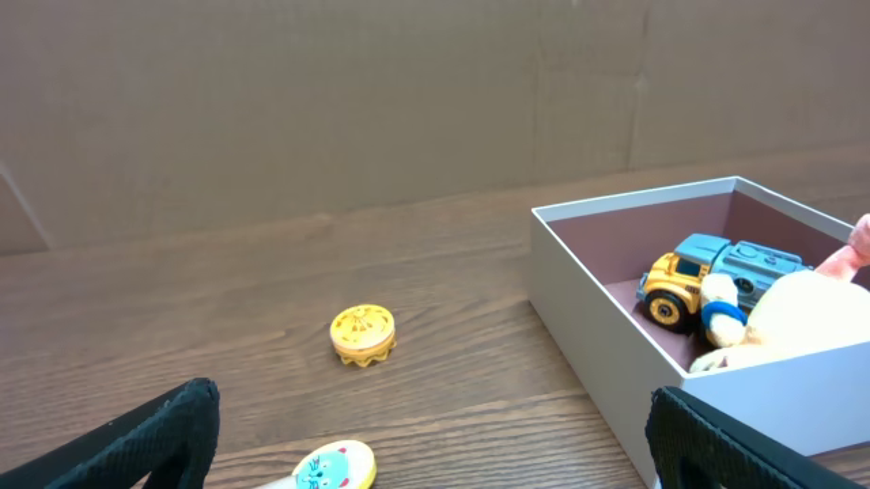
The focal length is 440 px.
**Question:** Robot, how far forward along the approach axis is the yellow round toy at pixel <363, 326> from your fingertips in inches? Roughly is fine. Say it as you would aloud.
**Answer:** eight inches

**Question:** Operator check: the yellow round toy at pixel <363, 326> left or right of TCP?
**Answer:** left

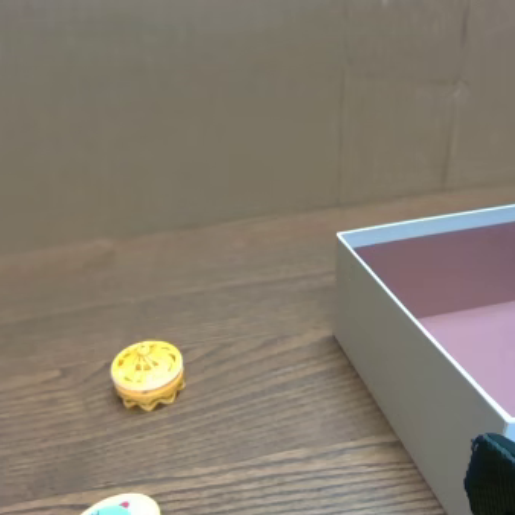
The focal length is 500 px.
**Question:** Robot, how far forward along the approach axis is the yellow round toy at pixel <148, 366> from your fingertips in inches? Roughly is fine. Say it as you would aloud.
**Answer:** eight inches

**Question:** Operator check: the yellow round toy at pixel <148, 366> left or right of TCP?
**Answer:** left

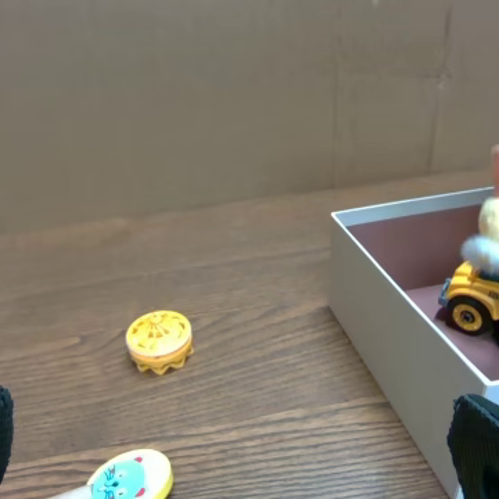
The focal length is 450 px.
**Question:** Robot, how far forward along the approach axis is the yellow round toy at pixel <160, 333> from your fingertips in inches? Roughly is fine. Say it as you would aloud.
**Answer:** eight inches

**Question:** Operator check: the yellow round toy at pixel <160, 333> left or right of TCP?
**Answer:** left

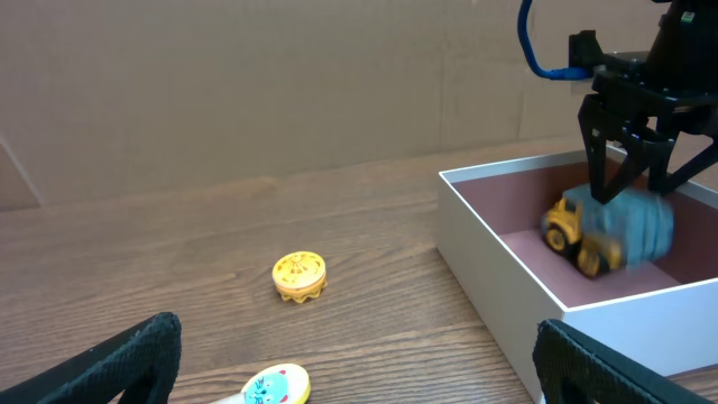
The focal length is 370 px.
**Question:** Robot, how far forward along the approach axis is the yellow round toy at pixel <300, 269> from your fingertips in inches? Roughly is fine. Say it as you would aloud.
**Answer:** eight inches

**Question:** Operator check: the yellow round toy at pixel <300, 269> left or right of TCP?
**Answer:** left

